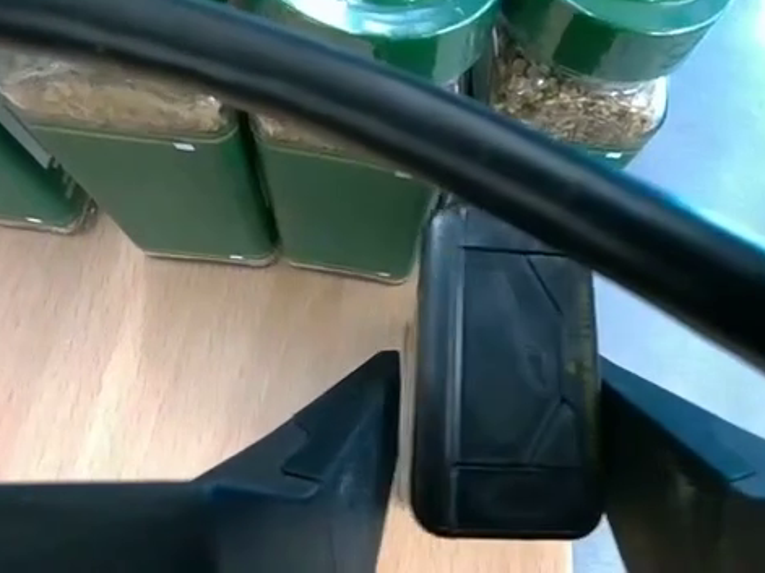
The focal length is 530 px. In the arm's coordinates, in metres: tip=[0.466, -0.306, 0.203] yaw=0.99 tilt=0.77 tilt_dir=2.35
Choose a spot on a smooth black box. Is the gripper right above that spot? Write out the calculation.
Smooth black box: at (504, 387)
Where the gripper would land: (489, 371)
Offset right in the picture: about -0.004 m
Offset up in the picture: about -0.008 m
Picture right, in the arm's axes = (cos(yaw), sin(yaw)) = (cos(0.99), sin(0.99)) = (0.549, 0.836)
Picture up, in the arm's axes = (-sin(yaw), cos(yaw)) = (-0.836, 0.549)
Move = offset right * picture right + offset up * picture up = -0.004 * (0.549, 0.836) + (-0.008) * (-0.836, 0.549) = (0.004, -0.008) m
Goal = tip + move = (0.466, -0.306) + (0.004, -0.008) = (0.470, -0.314) m
Distance to move = sqrt(0.004^2 + (-0.008)^2) = 0.009 m
Lined up (within 0.02 m)? 0.009 < 0.02, so yes
